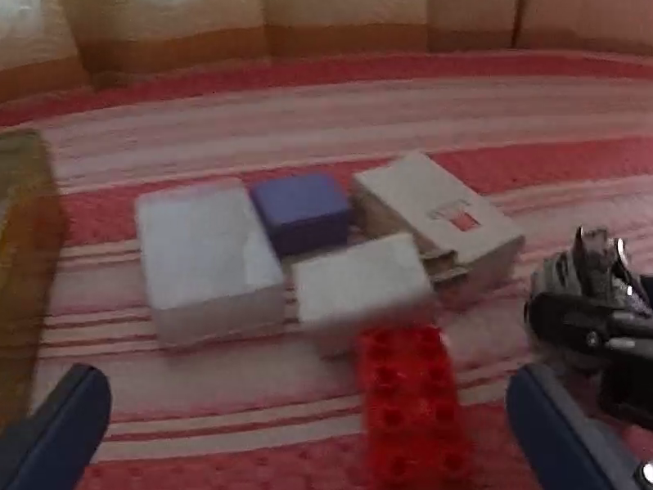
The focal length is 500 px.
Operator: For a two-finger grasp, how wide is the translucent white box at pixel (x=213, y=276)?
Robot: 5.1 centimetres.
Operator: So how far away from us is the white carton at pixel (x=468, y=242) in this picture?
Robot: 19.4 centimetres.
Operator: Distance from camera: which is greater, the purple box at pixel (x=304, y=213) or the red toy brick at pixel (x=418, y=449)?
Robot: The purple box.
